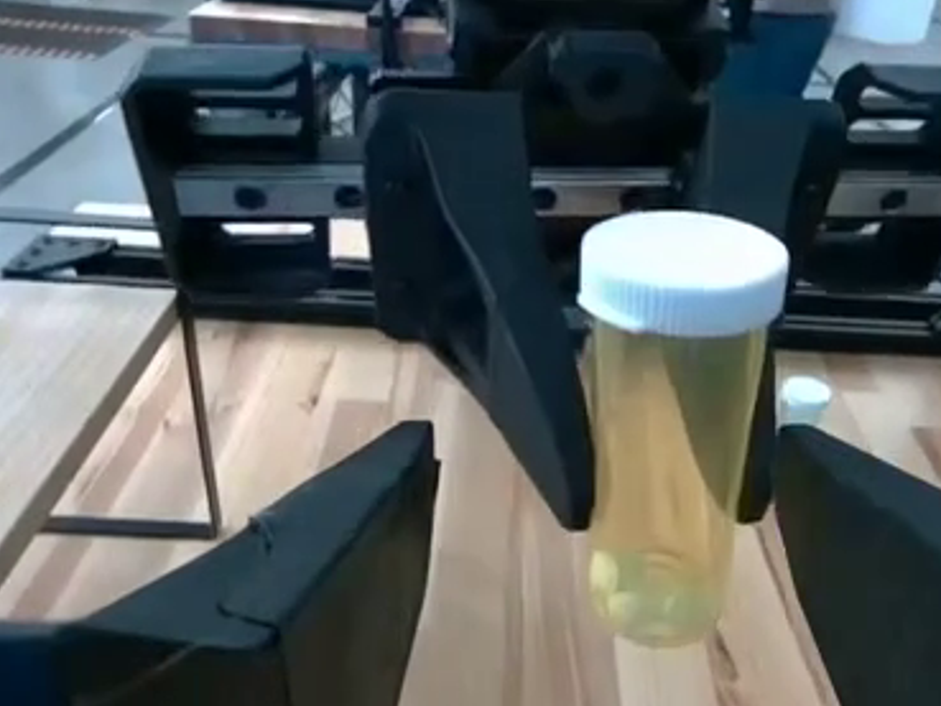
**Question:** The bottle at x=674, y=439: lateral and vertical shift needed to align the TCP, in inches? Positive means right and down.
**Answer:** (0.3, -0.1)

**Question:** Compute the depth of the bottle at x=674, y=439 in camera coordinates. (Unit: inches)
**Answer:** 4.3

